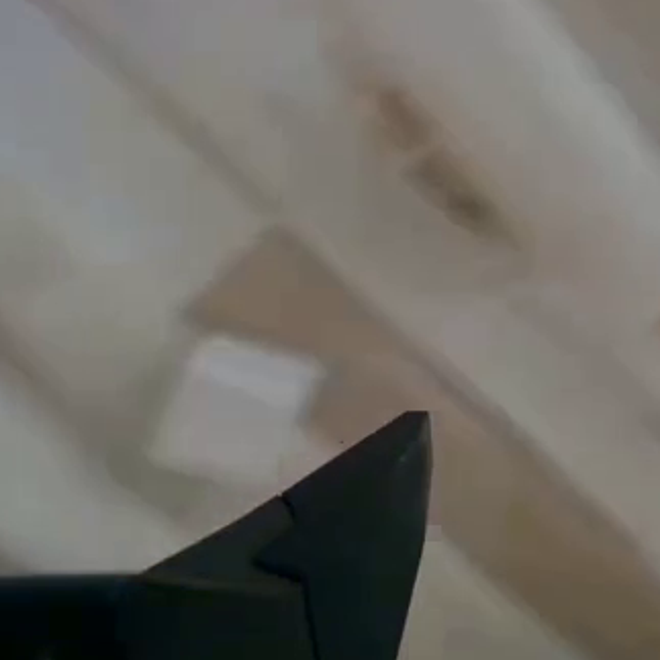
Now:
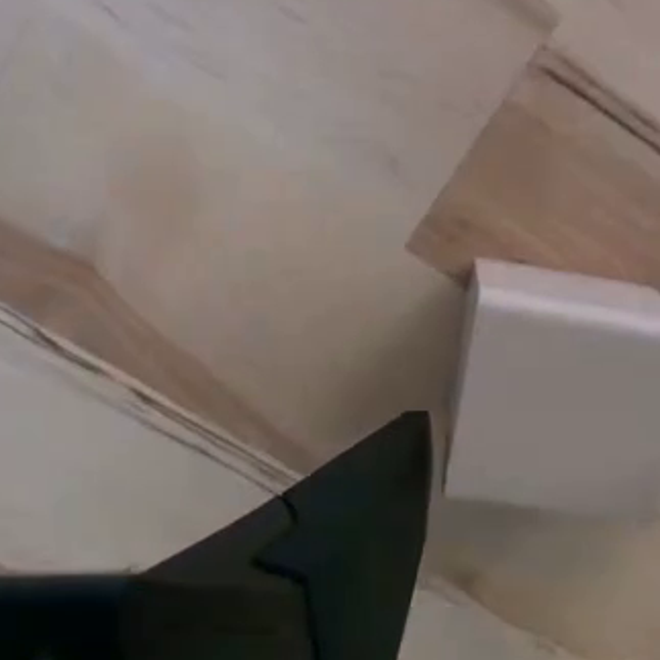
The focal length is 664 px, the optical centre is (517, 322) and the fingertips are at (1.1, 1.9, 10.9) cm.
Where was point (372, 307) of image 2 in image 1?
[144, 351]
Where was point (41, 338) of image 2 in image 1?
out of view
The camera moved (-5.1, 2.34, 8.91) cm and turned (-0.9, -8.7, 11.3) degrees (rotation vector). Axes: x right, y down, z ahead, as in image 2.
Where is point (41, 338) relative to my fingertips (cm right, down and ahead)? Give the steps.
Match in image 1: out of view, so can't triangulate
Depth by eye ≈ 10.6 cm
Right of the camera = (x − centre x) × depth / focal length = (41 − 517) × 10.6 / 664 = -7.6 cm
Down from the camera = (y − centre y) × depth / focal length = (338 − 322) × 10.6 / 664 = 0.3 cm
Offset = (right, down, depth) − fingertips = (-7.6, 0.3, 10.6) − (1.1, 1.9, 10.9) = (-8.7, -1.6, -0.3) cm
If I closed now, would that point be between the fingertips? no
